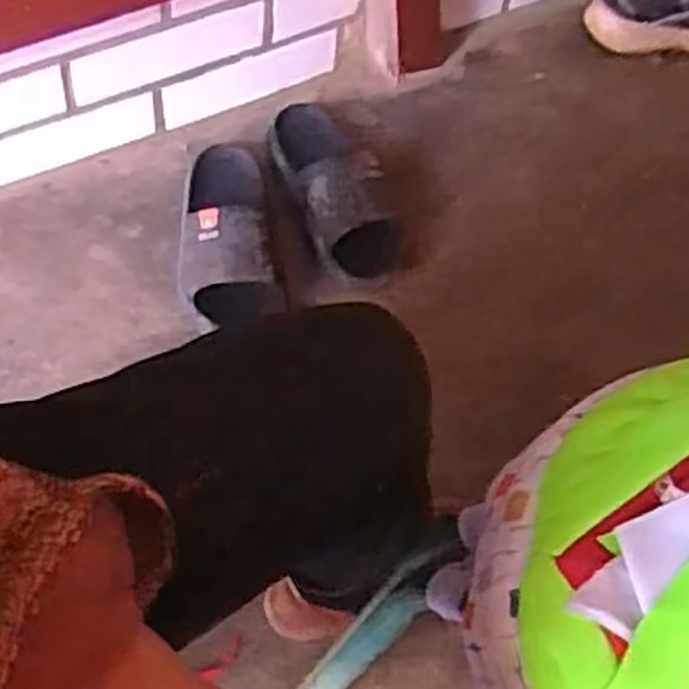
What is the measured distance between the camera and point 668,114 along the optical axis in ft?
4.11

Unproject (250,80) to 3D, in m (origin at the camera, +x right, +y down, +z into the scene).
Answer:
(-0.121, -0.310, 1.157)

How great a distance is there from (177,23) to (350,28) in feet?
0.81

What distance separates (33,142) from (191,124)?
0.646 ft

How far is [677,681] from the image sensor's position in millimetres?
363

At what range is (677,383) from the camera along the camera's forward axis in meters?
0.46

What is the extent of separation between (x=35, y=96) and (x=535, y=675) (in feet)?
2.75

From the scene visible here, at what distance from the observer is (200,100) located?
114.8cm

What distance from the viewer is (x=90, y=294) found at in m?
0.97

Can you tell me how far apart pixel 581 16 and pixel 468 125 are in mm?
209

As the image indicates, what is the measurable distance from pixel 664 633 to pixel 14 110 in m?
0.86

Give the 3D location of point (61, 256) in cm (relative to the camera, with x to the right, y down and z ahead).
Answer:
(-31.4, -9.5, 99.6)

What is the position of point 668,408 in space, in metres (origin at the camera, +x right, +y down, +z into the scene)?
(0.144, 0.032, 0.449)

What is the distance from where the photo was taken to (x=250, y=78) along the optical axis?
1154 mm

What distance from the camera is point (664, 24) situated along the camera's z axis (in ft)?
4.16

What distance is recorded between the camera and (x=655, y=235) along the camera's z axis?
1.18 meters

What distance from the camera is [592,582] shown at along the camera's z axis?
38.8 centimetres
